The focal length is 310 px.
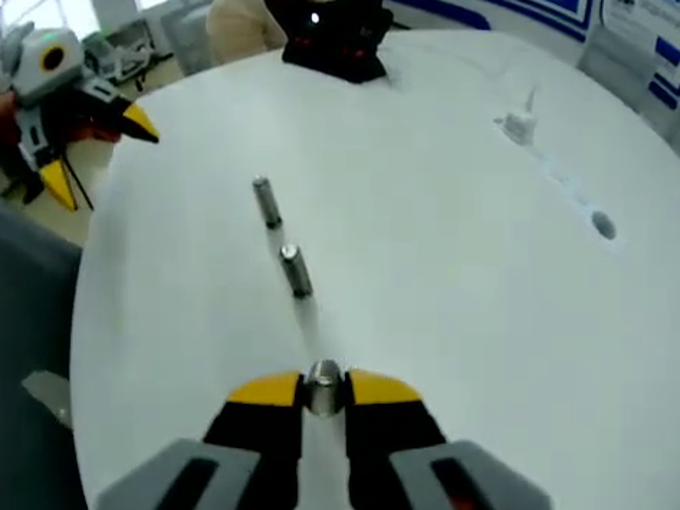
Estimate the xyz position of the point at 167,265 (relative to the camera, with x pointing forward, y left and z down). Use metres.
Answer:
(0.258, 0.166, 0.012)

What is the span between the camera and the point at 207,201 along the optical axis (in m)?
0.302

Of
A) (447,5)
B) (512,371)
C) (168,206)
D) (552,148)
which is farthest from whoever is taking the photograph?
(447,5)

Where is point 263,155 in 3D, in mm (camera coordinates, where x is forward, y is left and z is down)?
(340, 91, -118)

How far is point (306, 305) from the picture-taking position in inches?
9.10

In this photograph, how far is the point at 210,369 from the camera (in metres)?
0.203

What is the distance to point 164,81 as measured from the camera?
250.9 centimetres

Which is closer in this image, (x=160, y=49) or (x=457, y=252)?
(x=457, y=252)

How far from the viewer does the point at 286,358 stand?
0.682 ft

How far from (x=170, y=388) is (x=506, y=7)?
275.4 cm

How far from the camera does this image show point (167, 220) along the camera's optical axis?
0.953ft

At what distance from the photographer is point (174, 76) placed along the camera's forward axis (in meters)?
2.543

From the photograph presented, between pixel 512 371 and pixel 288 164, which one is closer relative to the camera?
pixel 512 371

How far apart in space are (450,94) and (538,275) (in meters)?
0.331

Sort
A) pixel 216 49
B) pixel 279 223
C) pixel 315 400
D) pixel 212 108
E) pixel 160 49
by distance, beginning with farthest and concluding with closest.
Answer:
pixel 160 49, pixel 216 49, pixel 212 108, pixel 279 223, pixel 315 400

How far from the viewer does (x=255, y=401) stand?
0.082m

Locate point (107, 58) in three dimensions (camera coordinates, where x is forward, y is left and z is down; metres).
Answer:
(1.533, 1.936, -1.602)

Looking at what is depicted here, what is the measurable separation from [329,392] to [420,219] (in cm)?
20.2

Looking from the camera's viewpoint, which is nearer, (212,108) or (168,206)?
(168,206)

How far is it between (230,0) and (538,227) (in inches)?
32.98

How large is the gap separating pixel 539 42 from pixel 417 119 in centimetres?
215.4

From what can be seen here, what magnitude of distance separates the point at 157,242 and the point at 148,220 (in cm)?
4.2

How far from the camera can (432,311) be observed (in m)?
0.223
